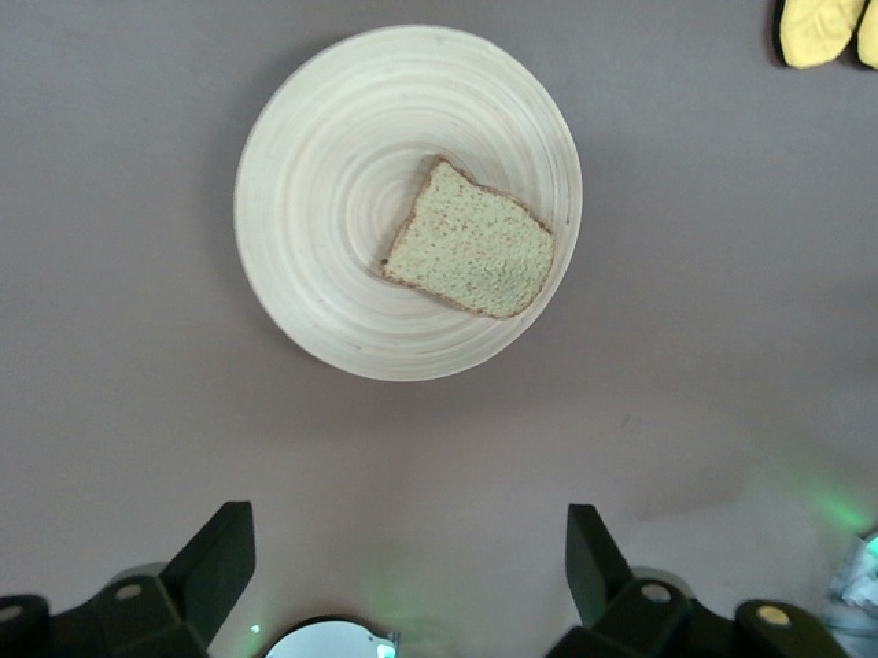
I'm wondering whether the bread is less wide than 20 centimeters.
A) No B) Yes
B)
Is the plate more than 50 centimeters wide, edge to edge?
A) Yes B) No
B)
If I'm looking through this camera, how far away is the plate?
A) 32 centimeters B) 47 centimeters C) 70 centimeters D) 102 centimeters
B)
